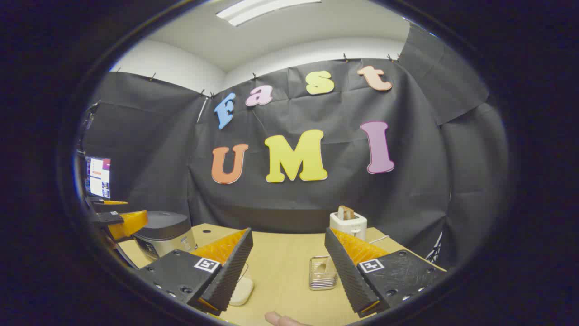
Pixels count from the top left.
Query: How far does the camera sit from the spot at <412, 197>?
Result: Estimated at 57.2 cm.
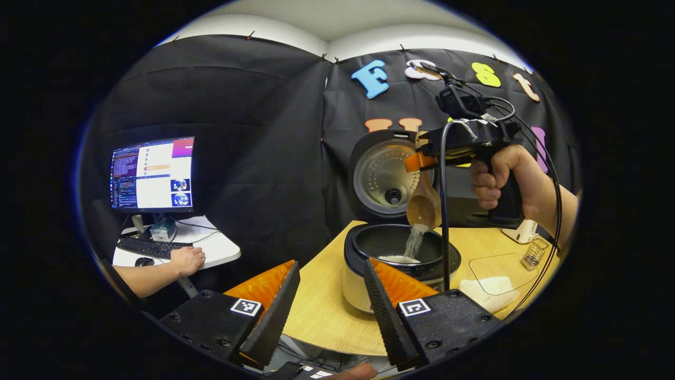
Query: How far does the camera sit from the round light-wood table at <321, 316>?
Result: Estimated at 22.8 cm.
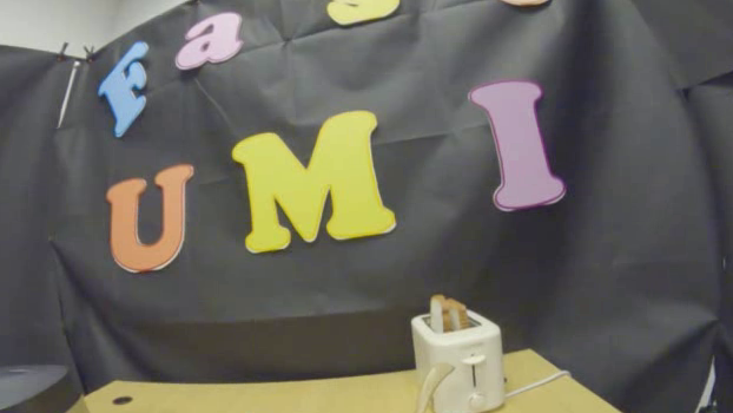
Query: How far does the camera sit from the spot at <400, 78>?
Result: Estimated at 84.7 cm.
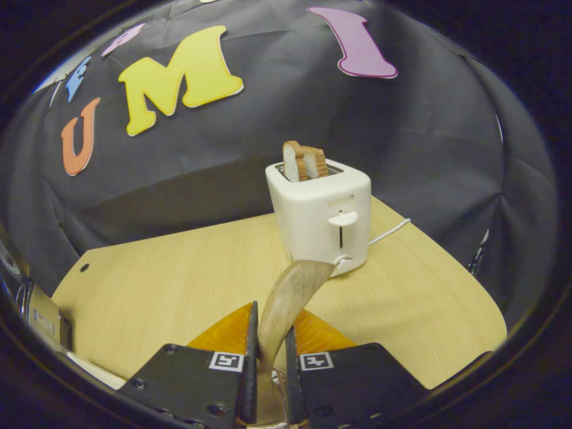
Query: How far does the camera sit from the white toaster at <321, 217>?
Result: Estimated at 24.1 cm.
